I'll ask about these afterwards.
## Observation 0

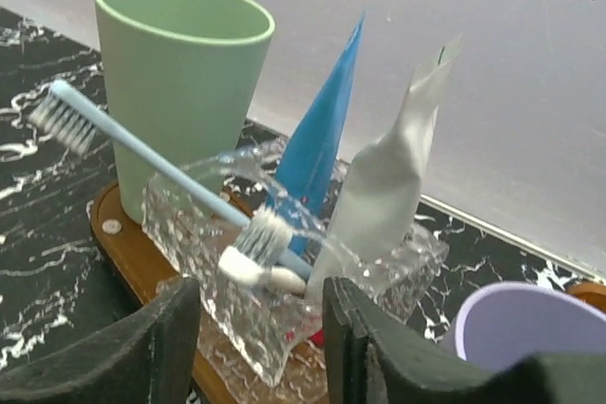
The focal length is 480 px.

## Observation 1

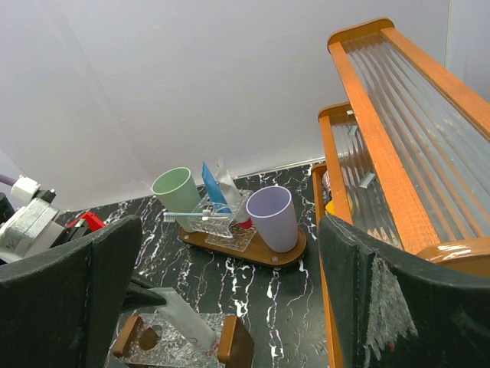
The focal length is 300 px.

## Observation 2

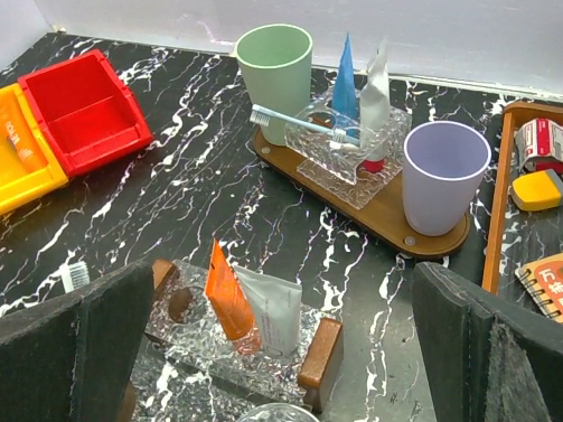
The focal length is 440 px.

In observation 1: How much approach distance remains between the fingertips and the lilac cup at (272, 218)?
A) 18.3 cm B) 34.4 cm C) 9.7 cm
A)
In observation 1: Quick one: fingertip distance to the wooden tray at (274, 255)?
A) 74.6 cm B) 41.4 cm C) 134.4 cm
B)
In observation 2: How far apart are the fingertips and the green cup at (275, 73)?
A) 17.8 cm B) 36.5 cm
B)
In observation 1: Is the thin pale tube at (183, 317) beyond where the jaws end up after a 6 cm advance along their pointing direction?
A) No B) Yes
A)
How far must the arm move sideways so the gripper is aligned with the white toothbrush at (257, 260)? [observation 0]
Left: 0.3 cm.
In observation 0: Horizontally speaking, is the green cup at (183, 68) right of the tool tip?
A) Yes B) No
B)
